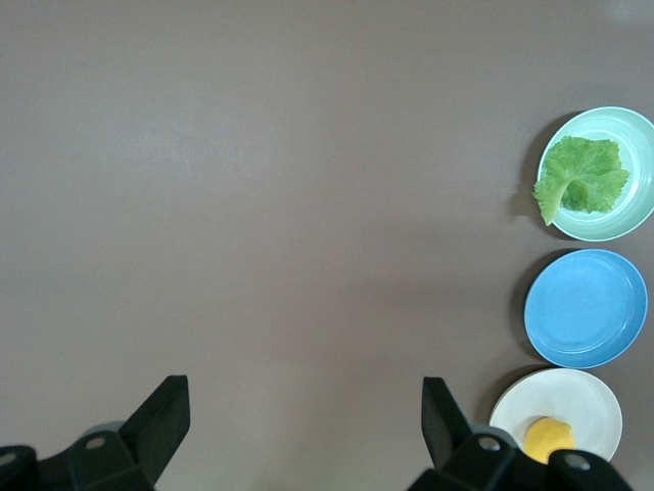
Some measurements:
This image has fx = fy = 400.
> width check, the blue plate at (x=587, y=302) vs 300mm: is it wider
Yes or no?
No
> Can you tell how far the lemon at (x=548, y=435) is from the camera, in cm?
64.2cm
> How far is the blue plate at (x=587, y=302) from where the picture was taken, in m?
0.643m
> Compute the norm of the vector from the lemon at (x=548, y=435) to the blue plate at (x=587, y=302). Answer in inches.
8.9in
